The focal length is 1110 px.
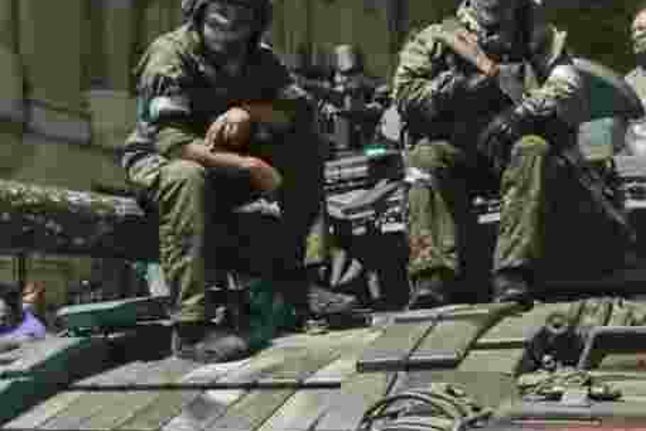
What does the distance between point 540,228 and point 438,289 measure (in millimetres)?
457

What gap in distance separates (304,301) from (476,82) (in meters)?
1.11

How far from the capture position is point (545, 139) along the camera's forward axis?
14.4 feet

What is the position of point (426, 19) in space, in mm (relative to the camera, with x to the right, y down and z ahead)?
(2300, -4424, 25713)

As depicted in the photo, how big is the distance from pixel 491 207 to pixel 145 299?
1583 millimetres

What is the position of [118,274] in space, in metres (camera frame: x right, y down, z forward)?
(-2.33, 0.67, 12.48)

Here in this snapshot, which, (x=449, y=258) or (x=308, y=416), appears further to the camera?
(x=449, y=258)

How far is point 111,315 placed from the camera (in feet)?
13.9

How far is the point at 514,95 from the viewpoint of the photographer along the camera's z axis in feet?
15.0

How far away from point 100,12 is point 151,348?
1292 cm

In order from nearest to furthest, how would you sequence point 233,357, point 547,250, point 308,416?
point 308,416 → point 233,357 → point 547,250

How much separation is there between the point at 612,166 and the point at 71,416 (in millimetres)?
2802

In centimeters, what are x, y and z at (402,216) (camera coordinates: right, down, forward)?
(36, 1, 516)

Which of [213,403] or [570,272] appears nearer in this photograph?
[213,403]

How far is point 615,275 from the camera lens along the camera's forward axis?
497cm

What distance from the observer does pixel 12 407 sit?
12.1 ft

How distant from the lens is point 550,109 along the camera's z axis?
14.3 ft

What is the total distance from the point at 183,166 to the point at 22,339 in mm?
1122

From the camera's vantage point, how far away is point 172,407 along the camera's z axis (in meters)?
3.41

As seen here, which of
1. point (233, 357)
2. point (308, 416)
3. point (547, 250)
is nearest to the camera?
point (308, 416)

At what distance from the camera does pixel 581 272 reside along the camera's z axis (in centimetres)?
487

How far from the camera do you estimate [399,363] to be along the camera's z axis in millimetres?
3191

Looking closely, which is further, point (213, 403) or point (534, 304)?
point (534, 304)
